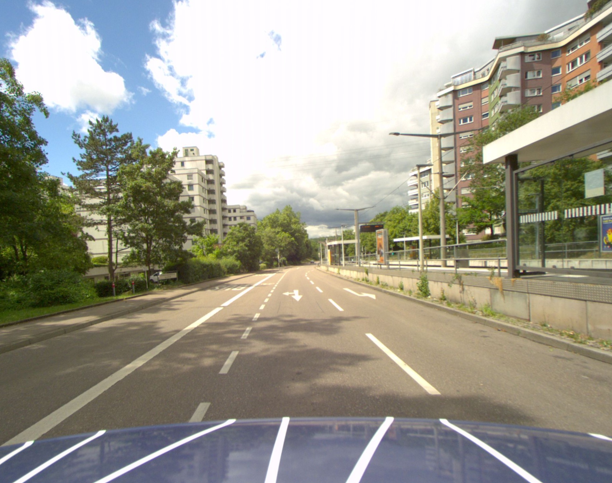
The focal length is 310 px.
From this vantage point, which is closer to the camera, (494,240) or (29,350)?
(29,350)

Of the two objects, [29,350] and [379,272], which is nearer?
[29,350]

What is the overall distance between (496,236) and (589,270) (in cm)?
4285

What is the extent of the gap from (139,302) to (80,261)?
57.5ft

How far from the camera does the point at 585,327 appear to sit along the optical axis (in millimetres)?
5307

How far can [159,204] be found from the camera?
17.8 meters

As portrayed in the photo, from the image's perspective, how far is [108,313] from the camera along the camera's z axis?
10.1m

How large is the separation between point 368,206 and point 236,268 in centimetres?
2443

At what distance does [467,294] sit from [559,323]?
9.56 feet

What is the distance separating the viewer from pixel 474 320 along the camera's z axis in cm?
749

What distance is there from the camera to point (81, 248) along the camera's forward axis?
29.7m

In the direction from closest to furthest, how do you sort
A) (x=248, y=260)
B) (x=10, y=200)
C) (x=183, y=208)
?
1. (x=10, y=200)
2. (x=183, y=208)
3. (x=248, y=260)

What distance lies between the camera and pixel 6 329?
291 inches

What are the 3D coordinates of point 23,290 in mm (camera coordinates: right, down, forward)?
(-12948, 2226, 13044)

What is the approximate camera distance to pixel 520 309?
6.73m

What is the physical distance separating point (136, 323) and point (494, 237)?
180 feet

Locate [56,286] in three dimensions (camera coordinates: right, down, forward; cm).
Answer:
(-1133, 203, 1305)

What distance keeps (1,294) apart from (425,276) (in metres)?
17.3

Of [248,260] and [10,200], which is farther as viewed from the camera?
[248,260]

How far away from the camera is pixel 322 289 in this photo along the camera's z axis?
17.7 meters

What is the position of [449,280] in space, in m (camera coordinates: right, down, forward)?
(4.35, 1.23, 9.67)

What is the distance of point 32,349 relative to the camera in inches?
236

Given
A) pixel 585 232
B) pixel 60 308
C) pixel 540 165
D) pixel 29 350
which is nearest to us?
pixel 29 350
